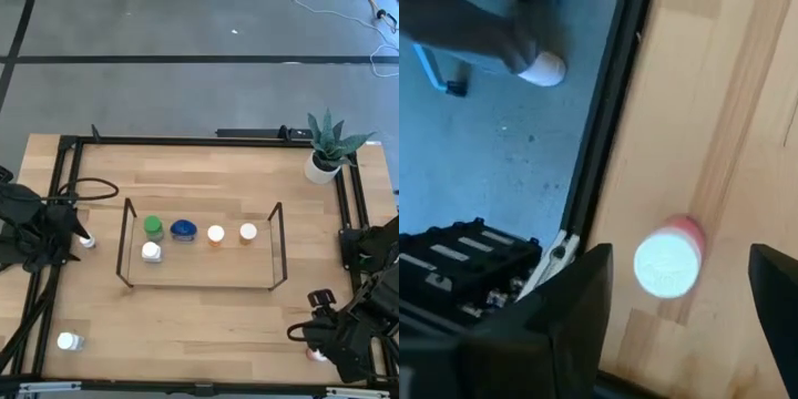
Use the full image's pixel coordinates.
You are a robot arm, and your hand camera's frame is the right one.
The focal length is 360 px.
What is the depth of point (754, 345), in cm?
28.5
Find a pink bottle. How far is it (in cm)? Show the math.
Pixel: (668, 265)
Endpoints: (653, 233), (693, 286)
Apparent span = sqrt((693 - 653)^2 + (286 - 233)^2) = 66 px
Actual span ≈ 3.9 cm
Distance = focal length * actual span / apparent span = 360 * 3.9 / 66 = 21.3 cm
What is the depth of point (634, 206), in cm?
29.7
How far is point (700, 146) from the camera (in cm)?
27.9
